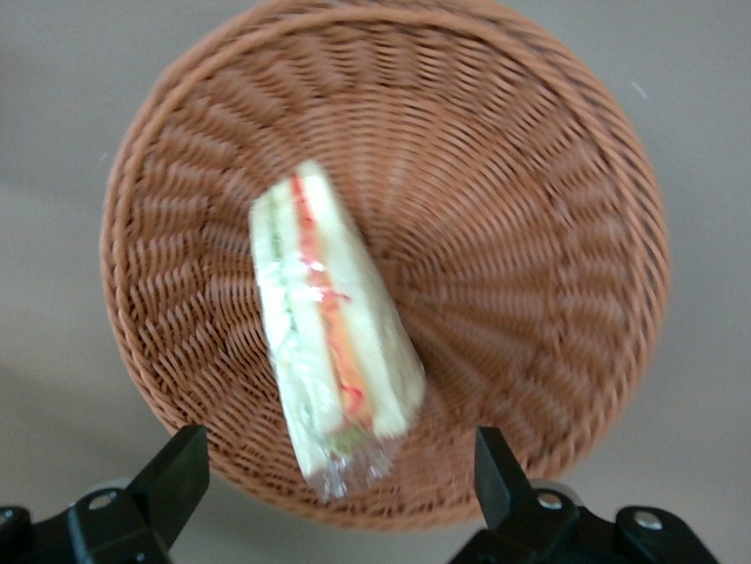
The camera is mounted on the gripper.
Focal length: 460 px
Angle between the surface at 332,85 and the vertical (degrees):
38
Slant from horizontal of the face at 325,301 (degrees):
41
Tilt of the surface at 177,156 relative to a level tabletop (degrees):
61
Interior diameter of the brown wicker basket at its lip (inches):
10.8
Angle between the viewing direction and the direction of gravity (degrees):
15
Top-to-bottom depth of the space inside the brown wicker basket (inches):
1.8
